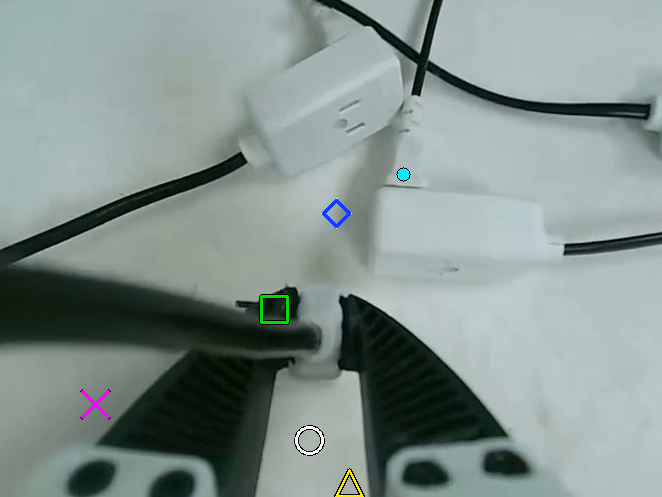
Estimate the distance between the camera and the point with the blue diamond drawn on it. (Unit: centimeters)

16.9

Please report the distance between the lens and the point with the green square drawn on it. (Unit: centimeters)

12.4

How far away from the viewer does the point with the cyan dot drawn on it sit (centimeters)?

15.2

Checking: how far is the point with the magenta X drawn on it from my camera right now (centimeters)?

16.2

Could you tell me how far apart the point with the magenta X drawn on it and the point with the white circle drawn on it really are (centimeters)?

7.1

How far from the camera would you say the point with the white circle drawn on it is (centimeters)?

15.5

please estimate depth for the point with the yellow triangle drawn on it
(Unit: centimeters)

15.2

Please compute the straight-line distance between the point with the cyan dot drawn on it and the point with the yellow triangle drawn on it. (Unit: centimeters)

9.5

